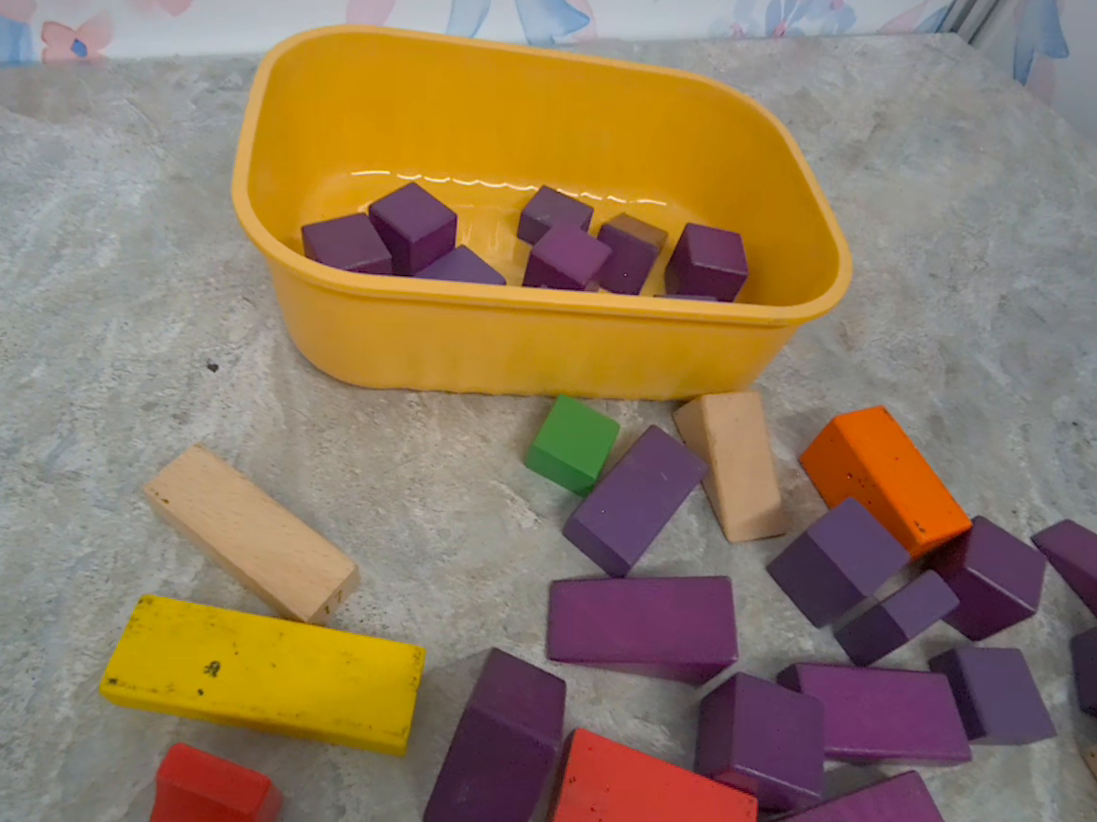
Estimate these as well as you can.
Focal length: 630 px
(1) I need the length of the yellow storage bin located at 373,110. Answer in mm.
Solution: 241 mm
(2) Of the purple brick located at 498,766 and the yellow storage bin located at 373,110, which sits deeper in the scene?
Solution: the yellow storage bin
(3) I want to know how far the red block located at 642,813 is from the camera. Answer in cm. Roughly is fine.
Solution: 19 cm
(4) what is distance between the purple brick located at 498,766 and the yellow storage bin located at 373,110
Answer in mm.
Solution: 285 mm
